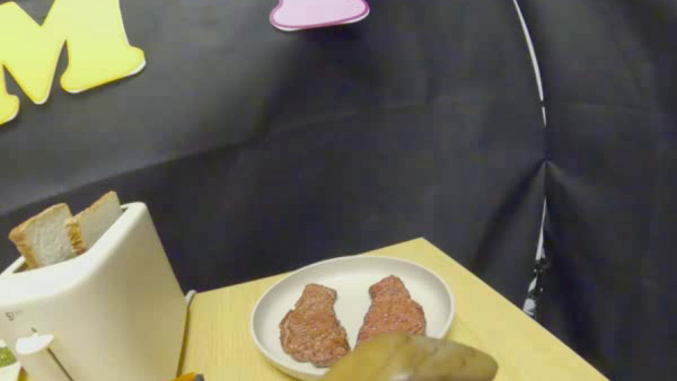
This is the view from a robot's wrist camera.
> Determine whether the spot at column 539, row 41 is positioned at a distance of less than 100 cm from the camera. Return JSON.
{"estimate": true}
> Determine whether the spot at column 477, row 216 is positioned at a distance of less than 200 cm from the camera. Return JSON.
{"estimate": true}
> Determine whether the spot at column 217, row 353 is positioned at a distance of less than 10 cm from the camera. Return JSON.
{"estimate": false}
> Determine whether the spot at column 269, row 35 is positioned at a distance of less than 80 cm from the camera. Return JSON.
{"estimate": true}
